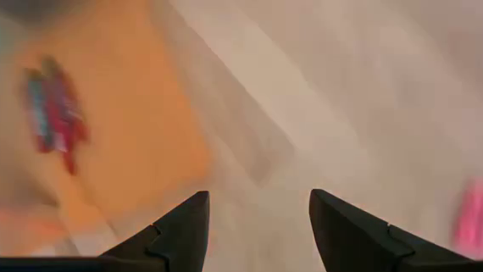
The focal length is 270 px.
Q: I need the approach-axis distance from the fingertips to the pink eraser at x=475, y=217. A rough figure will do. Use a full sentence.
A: Along where the gripper points, the separation between its tips and the pink eraser at x=475, y=217 is 81 mm.
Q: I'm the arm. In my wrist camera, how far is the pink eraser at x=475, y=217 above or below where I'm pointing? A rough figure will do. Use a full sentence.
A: Measured in the wrist cam image, the pink eraser at x=475, y=217's vertical distance from the end effector's aim line is 62 mm down.
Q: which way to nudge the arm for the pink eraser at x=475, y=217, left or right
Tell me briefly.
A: The pink eraser at x=475, y=217 lies to the gripper's right.
